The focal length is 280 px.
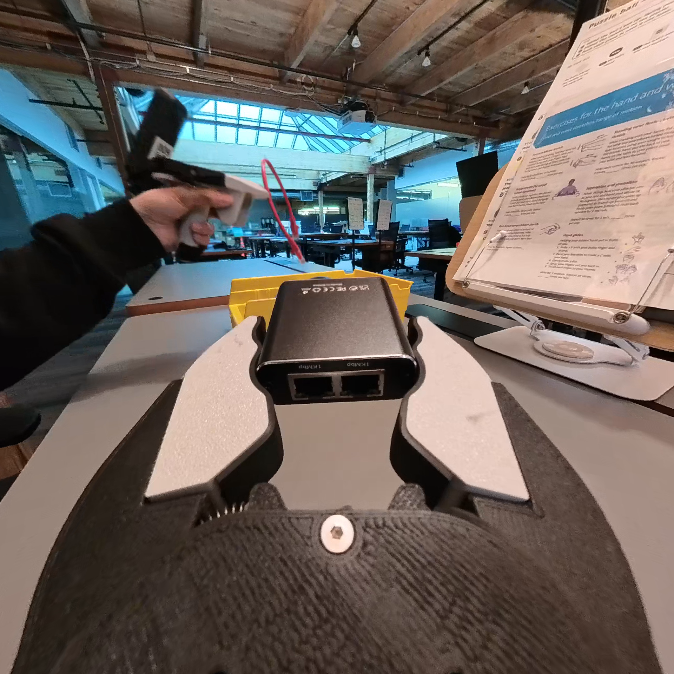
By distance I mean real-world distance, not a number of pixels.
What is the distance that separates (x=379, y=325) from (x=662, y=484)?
0.284m

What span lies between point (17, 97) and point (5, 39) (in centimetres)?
99.6

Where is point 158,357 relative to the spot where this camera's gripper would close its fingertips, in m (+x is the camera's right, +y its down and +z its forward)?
(-0.292, 0.042, 0.318)

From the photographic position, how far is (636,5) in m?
0.385

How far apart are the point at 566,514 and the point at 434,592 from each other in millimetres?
34

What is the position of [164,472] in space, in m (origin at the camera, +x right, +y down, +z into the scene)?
(-0.039, 0.030, 0.063)

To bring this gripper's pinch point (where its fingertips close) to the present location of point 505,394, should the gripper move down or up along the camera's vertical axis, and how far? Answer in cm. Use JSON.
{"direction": "down", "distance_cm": 2.5}

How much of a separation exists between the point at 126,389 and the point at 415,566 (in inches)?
17.14

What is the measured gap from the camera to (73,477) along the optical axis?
236mm

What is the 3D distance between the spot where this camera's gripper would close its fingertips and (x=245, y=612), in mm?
115

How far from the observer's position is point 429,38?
4.022 metres

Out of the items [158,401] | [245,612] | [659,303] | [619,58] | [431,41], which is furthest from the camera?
[431,41]

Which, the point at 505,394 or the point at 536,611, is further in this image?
the point at 505,394

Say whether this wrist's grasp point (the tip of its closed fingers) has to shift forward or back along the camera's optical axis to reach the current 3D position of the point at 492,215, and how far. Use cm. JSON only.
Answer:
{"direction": "forward", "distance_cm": 30.8}

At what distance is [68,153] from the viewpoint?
4879 millimetres

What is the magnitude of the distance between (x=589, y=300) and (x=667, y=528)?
0.691 ft

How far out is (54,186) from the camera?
4688mm

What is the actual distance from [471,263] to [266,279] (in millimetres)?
385

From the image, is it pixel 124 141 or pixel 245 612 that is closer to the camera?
pixel 245 612

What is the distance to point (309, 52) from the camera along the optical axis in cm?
419.6

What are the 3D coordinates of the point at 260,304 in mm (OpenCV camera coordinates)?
(-108, -47, 401)

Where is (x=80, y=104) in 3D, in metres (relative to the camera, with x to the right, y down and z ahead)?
(-4.217, -3.824, 4.650)

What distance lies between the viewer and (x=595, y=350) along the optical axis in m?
0.432

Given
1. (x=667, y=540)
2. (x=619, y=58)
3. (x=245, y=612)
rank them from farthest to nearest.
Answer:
1. (x=619, y=58)
2. (x=667, y=540)
3. (x=245, y=612)

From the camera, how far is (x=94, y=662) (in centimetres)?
3.7

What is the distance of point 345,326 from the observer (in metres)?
0.107

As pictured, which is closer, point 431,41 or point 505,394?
point 505,394
